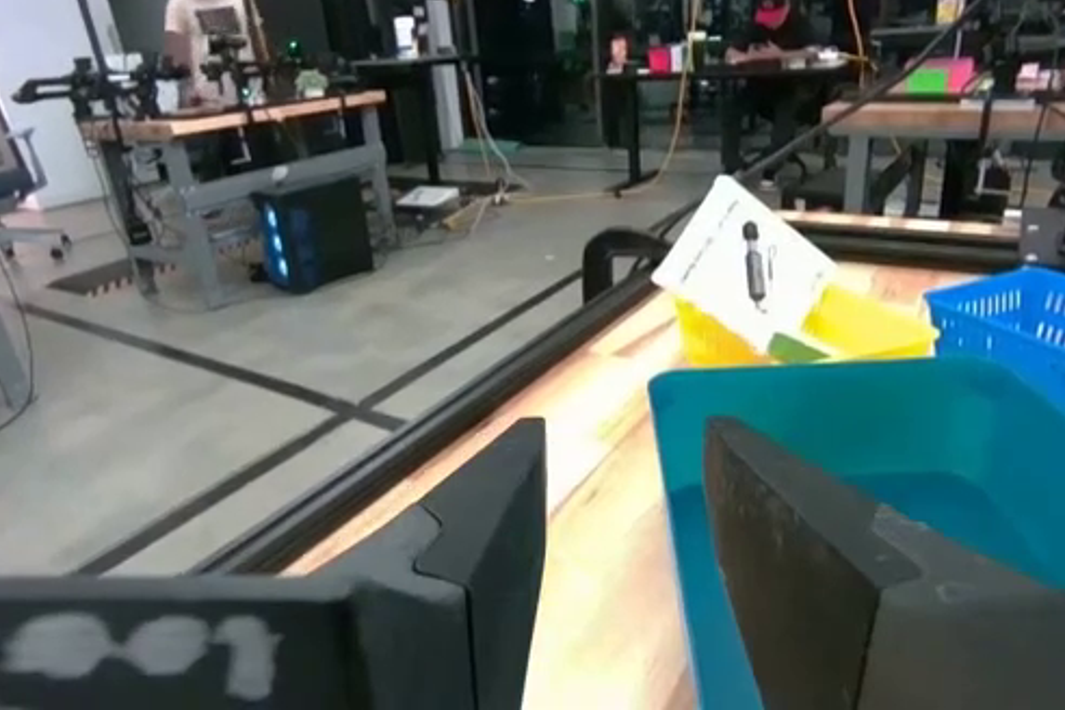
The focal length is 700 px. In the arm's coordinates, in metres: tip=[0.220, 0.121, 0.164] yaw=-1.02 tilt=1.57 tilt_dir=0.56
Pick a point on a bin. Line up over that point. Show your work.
Bin: pixel (910, 470)
Where the gripper would land: below the picture
Error right in the picture: about 0.169 m
Error up in the picture: about 0.245 m
Picture right, in the arm's axes = (cos(yaw), sin(yaw)) = (cos(-1.02), sin(-1.02)) = (0.523, -0.852)
Picture up, in the arm's axes = (-sin(yaw), cos(yaw)) = (0.852, 0.523)
Move = error right * picture right + error up * picture up = 0.169 * (0.523, -0.852) + 0.245 * (0.852, 0.523) = (0.297, -0.016) m
Goal = tip + move = (0.220, 0.121) + (0.297, -0.016) = (0.517, 0.105) m
Length of the move = sqrt(0.297^2 + (-0.016)^2) = 0.297 m
Lined up already (within 0.02 m)? 0.297 >= 0.02, so no
